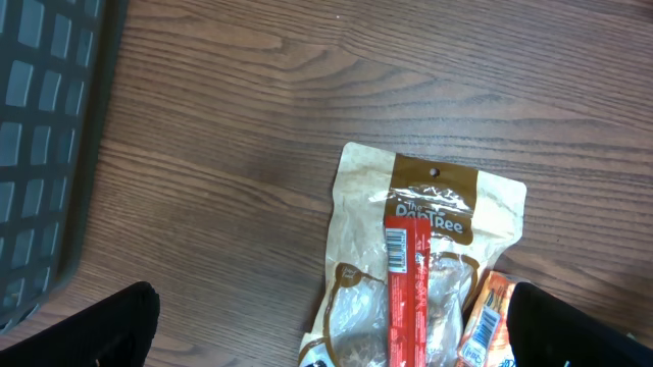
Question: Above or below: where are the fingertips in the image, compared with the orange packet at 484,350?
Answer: Above

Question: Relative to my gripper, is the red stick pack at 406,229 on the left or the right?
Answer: Right

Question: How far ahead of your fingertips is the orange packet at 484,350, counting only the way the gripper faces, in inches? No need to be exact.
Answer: Approx. 4 in

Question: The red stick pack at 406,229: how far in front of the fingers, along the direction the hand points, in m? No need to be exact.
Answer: Approx. 0.14 m

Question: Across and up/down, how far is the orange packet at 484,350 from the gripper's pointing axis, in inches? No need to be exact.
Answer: Right 5 in; down 6 in

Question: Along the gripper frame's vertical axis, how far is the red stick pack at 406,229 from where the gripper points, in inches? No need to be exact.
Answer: Down 3 in

